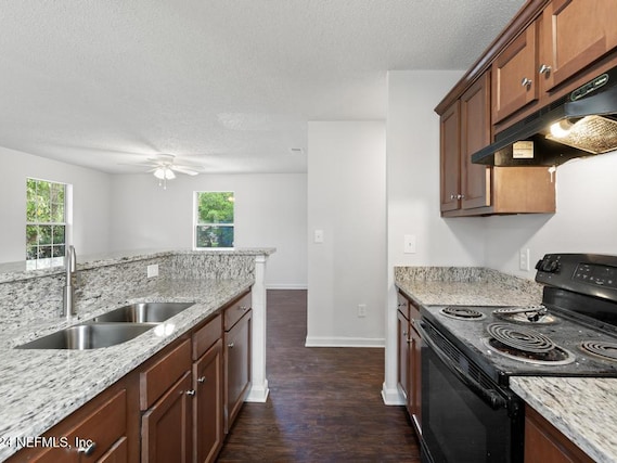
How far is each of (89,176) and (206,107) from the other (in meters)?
4.86

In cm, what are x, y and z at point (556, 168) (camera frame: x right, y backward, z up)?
(132, -155, 33)

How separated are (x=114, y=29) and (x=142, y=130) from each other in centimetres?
212

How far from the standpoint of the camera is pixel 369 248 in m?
3.20

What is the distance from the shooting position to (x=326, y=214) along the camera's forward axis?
10.6ft

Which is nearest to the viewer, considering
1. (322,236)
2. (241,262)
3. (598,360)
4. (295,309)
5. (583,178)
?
(598,360)

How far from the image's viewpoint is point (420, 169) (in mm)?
2178

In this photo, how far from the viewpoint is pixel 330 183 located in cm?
320

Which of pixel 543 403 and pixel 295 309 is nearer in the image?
pixel 543 403

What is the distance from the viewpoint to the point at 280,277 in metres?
6.67

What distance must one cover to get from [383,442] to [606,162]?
6.03ft

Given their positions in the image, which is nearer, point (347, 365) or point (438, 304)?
point (438, 304)

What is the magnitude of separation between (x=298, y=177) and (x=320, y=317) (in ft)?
13.4

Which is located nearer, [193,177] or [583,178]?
[583,178]

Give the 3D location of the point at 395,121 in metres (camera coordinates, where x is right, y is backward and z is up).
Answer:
(0.64, -2.19, 0.81)

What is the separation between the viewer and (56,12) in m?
1.70

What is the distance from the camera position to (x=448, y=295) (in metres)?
1.70

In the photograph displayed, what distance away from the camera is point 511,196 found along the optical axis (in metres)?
1.53

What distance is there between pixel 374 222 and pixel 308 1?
209 centimetres

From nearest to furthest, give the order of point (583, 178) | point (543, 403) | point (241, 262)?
point (543, 403) < point (583, 178) < point (241, 262)

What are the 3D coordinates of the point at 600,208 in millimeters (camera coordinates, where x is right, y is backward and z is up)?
(1303, -1300, 102)

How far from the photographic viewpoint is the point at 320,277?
3.22 m

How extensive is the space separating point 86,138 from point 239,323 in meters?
3.85
